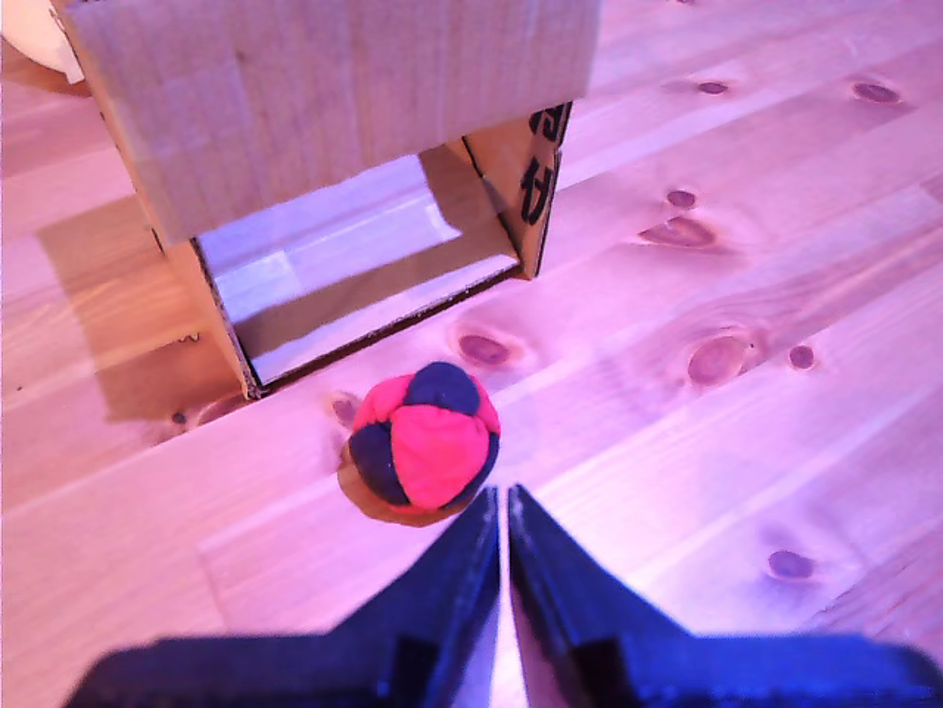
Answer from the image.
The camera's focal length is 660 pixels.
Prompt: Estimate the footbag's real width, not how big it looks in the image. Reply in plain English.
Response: About 57 mm across.

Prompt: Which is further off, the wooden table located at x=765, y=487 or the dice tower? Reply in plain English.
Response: The wooden table, it's more distant.

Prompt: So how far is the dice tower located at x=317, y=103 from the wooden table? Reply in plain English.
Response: I'd say 224 mm.

